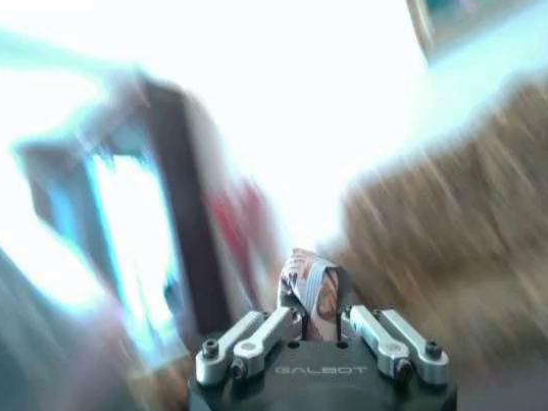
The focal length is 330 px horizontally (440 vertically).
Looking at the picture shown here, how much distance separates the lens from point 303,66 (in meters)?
2.297

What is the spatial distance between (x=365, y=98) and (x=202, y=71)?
1402mm

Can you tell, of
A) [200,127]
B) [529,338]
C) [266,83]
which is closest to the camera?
[529,338]

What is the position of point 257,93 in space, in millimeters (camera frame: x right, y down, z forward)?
(-119, -638, 2499)

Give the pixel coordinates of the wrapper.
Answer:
(313, 291)

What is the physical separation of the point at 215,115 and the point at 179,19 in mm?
760

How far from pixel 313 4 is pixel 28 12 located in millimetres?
1938

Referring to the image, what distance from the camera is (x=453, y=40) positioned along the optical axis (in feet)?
5.966

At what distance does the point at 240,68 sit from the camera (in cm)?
257.4

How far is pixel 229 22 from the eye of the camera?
8.585 ft

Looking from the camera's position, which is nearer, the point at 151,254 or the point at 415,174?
the point at 415,174

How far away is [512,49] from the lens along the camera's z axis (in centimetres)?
167.8

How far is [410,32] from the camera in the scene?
6.330 ft

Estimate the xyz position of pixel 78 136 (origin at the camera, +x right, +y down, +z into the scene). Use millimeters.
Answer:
(-1964, -527, 3419)

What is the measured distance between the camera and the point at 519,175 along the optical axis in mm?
1432

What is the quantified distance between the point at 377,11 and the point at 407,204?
38.38 inches

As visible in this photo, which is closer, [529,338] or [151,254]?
[529,338]

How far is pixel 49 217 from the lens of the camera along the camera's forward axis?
322.4 centimetres
